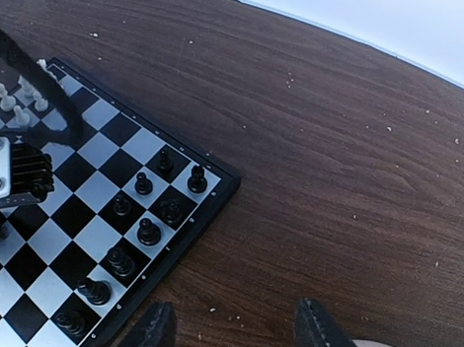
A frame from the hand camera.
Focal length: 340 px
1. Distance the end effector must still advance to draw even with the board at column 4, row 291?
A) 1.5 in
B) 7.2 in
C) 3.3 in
C) 3.3 in
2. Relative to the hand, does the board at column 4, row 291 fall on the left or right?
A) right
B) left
B) left
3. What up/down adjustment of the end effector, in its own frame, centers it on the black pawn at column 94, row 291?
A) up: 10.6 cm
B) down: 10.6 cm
B) down: 10.6 cm
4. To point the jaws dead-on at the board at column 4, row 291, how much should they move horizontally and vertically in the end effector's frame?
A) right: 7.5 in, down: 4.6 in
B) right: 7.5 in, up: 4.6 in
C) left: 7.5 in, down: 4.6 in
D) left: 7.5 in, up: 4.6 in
C) left: 7.5 in, down: 4.6 in
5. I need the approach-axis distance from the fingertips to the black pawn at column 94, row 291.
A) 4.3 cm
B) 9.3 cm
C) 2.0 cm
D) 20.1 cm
B) 9.3 cm
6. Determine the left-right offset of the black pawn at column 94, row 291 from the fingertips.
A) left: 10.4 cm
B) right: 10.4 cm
A) left: 10.4 cm
